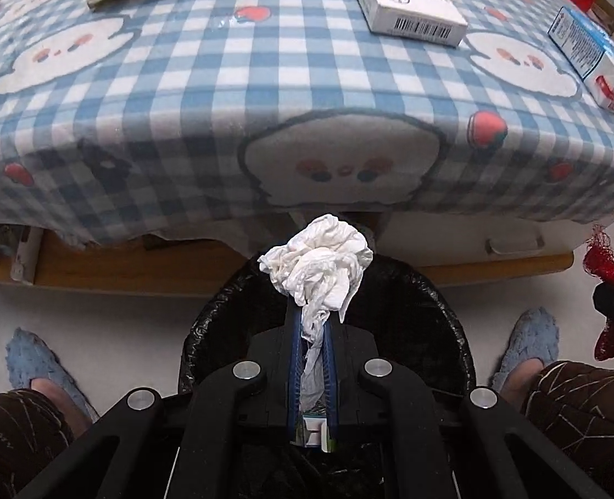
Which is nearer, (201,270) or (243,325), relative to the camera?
(243,325)

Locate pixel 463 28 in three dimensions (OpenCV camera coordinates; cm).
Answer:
(9.8, -13.6, 16.1)

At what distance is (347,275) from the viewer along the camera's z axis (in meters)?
0.116

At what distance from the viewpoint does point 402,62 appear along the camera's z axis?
0.161m

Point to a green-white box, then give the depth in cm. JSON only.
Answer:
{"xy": [403, 1], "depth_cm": 15.7}

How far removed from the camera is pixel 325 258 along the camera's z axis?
0.118 meters

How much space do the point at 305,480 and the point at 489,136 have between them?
0.365 meters

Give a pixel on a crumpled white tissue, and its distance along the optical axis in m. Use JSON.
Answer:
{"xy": [321, 267], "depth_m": 0.116}

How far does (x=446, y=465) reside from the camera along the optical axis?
0.047 meters

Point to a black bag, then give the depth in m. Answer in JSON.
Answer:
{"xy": [444, 331], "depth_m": 0.322}

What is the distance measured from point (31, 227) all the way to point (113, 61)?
1.243 feet

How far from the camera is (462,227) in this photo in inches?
13.17

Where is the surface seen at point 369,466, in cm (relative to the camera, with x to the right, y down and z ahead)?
(7.1, 25.0, 32.6)

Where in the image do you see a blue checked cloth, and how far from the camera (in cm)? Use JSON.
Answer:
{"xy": [202, 83], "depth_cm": 14.2}

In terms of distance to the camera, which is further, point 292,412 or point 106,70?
point 106,70

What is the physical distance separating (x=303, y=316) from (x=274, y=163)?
9.0 centimetres

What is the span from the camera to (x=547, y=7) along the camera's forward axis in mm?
276

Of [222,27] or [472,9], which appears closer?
[222,27]

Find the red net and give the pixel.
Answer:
(609, 267)

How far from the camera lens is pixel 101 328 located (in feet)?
1.697

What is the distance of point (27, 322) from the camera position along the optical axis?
498 millimetres

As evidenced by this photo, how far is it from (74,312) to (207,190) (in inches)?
20.85
